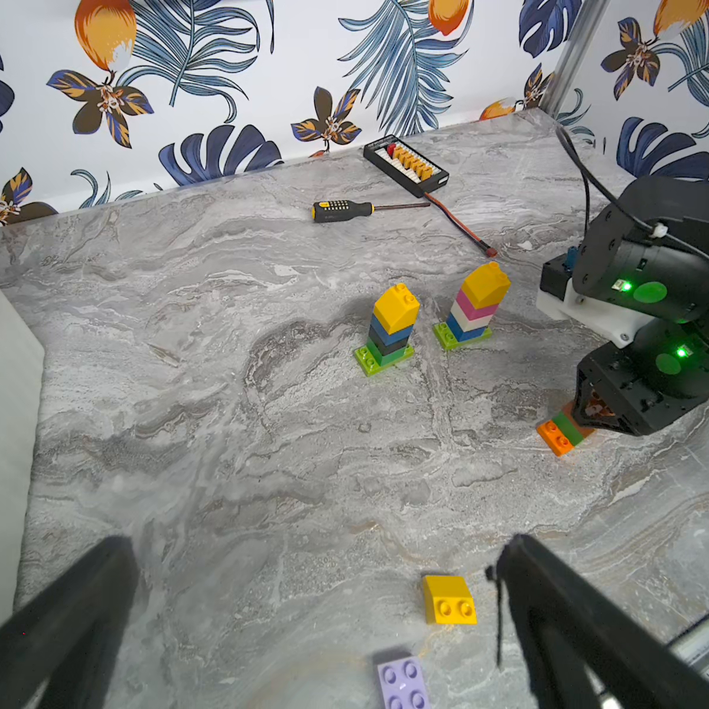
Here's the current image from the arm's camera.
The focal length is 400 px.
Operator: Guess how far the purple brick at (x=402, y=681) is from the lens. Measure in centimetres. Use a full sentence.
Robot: The distance from the camera to the purple brick at (x=402, y=681) is 28.7 centimetres.
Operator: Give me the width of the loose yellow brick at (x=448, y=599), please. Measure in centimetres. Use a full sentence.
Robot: Edge to edge, the loose yellow brick at (x=448, y=599) spans 3.8 centimetres.
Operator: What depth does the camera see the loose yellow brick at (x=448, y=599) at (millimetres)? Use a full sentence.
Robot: Looking through the camera, the loose yellow brick at (x=448, y=599) is about 308 millimetres away.
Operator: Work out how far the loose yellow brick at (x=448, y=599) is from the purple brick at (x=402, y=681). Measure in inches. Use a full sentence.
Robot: The actual distance between the loose yellow brick at (x=448, y=599) and the purple brick at (x=402, y=681) is close to 2.5 inches.
